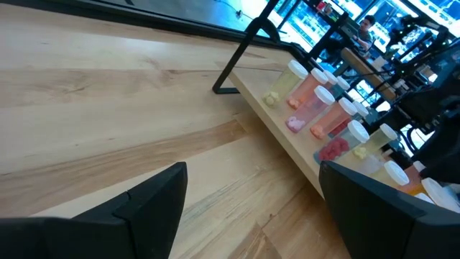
[request] If the white cap at pixel (358, 132) slid sideways at a constant speed, which way, right or left, would get it out of the photo later?
[reply] Left.
[request] In photo terms, if a rope tied to the white cap at pixel (358, 132) is pulled rightwards, does the white cap at pixel (358, 132) move toward the centre or away from the centre?
[reply] Away from the centre.
